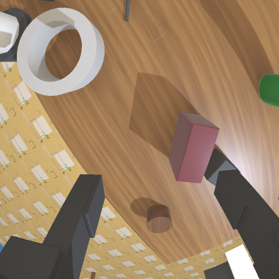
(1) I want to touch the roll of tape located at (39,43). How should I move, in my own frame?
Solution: Left: 14.8cm / up: 11.5cm / forward: 13.9cm
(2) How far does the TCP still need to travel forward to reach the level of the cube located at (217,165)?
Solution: 13.1cm
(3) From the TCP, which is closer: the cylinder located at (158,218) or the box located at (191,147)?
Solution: The box
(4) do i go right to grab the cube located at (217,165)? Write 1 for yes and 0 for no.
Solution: 1
